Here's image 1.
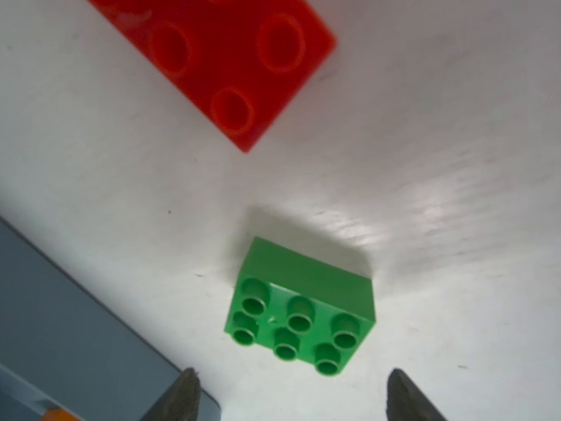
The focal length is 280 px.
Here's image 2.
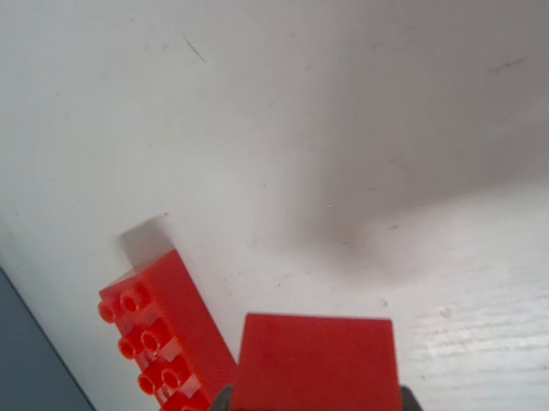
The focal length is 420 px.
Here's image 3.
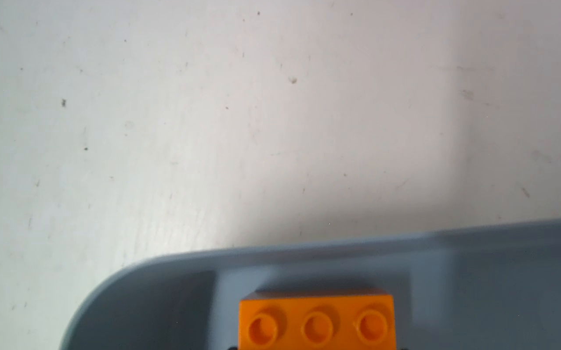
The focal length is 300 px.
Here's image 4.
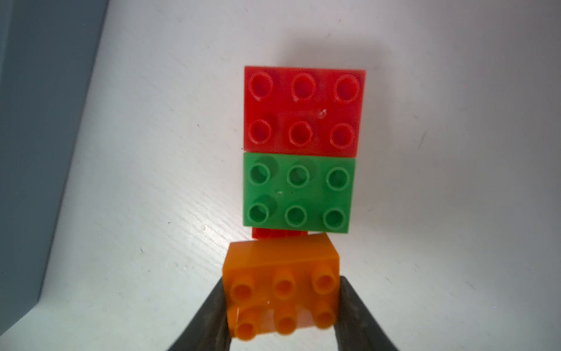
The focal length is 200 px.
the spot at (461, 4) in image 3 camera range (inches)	4.7
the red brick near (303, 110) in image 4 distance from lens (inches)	3.0
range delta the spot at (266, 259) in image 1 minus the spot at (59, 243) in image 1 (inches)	-1.2
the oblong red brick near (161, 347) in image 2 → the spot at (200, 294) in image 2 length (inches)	0.9
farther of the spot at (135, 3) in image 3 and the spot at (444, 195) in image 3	spot at (135, 3) in image 3
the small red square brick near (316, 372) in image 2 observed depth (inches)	3.3
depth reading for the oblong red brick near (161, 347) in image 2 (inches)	6.8
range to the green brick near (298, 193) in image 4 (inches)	3.2
